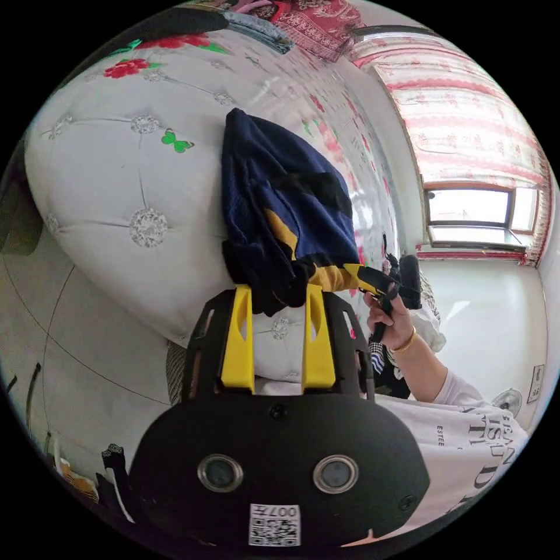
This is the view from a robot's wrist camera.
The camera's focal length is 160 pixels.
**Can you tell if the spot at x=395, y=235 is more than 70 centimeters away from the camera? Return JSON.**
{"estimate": true}

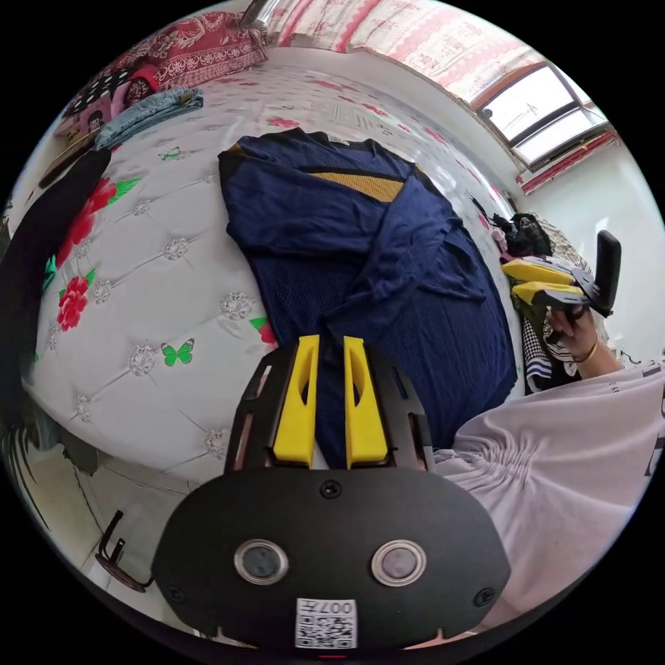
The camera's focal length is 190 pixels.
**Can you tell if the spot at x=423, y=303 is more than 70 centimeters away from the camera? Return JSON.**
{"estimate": false}

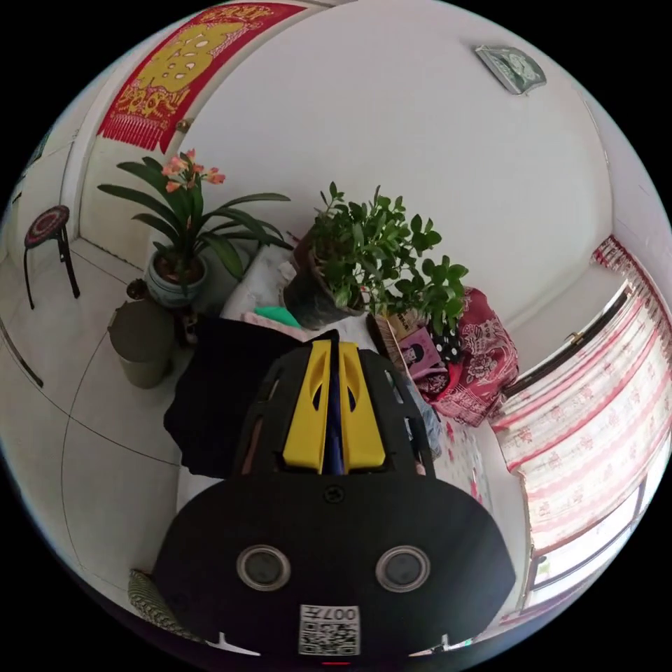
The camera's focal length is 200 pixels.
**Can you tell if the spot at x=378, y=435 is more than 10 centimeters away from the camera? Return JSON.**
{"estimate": false}

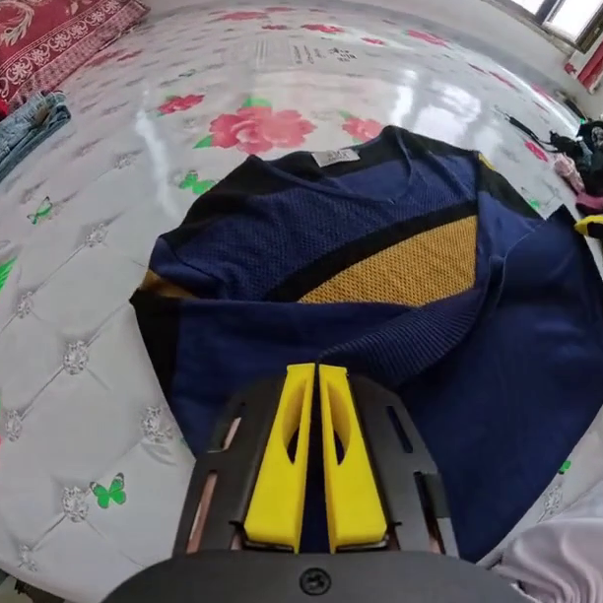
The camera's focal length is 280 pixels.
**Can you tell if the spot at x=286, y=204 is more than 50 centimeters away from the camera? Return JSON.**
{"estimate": false}

